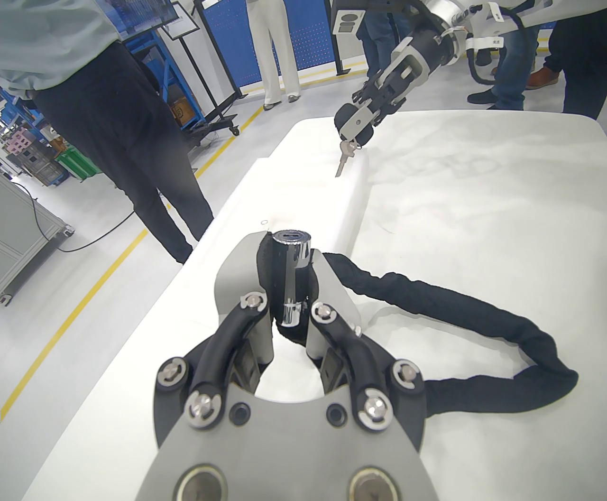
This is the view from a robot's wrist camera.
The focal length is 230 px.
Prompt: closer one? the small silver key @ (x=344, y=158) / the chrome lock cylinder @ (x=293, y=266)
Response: chrome lock cylinder

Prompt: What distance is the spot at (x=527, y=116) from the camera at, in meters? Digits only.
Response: 0.369

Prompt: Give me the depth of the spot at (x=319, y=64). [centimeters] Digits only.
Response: 260.8

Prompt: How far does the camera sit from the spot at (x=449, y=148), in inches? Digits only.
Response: 14.8

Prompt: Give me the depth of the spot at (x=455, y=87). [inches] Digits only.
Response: 63.9

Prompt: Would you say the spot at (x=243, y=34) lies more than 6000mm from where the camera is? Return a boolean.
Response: false

